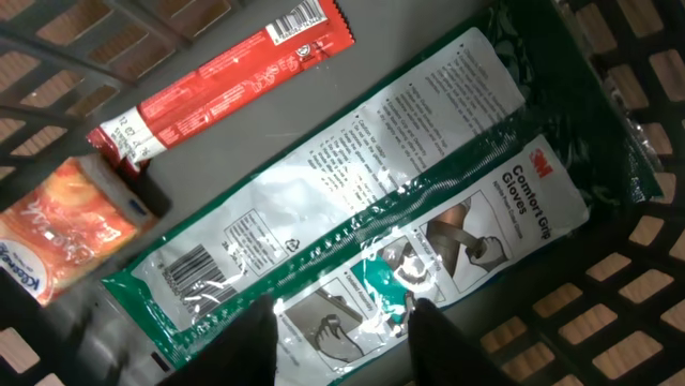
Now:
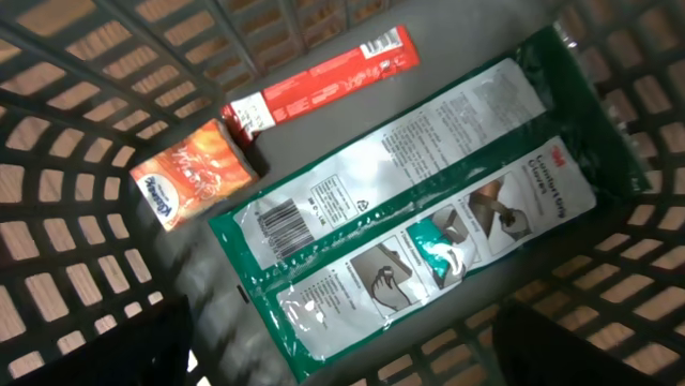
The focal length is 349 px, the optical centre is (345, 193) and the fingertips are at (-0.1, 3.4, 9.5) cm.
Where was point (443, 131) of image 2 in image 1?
[388, 141]
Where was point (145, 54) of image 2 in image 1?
out of view
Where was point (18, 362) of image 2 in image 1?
out of view
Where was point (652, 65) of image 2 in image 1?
[677, 34]
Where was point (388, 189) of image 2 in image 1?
[323, 223]
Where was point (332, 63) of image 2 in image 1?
[229, 57]
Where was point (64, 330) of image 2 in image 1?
out of view
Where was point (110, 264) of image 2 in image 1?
out of view
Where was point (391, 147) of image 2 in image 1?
[321, 168]
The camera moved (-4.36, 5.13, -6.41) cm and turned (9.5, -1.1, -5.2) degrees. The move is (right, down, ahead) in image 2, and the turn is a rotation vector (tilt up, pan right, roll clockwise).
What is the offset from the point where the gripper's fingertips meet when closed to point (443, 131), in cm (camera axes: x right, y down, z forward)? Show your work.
In image 1: (388, 141)
Lens distortion: small
With the camera's turn undone = (388, 141) rotated by (-9.5, 1.1, 5.2) degrees = (396, 203)
Disparity in y = 203 - 131 = 72 px
Pixels from centre = 203 - 193 = 10 px
Depth = (focal length * move down - pixels from centre * move ahead) / disparity = (349 * 5.13 - 10 * (-6.41)) / 72 = (1790.37 - (-64.1)) / 72 = 1854.47 / 72 = 25.8 cm
Right of the camera = (x - centre x) * depth / focal length = (443 - 345) * 25.8 / 349 = 7.2 cm
Down from the camera = (y - centre y) * depth / focal length = (131 - 193) * 25.8 / 349 = -4.6 cm
From the fingertips = (right, down, depth) - fingertips = (7.2, -4.6, 25.8) - (-0.1, 3.4, 9.5) = (7.3, -8.0, 16.3) cm
Between the fingers? no
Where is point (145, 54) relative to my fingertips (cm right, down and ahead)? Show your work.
In image 1: out of view, so can't triangulate
Depth by eye ≈ 18.1 cm
Right of the camera ≈ -10.5 cm
Down from the camera ≈ -7.3 cm
From the fingertips = (right, down, depth) - fingertips = (-10.5, -7.3, 18.1) - (-0.1, 3.4, 9.5) = (-10.4, -10.7, 8.6) cm
Between the fingers? no
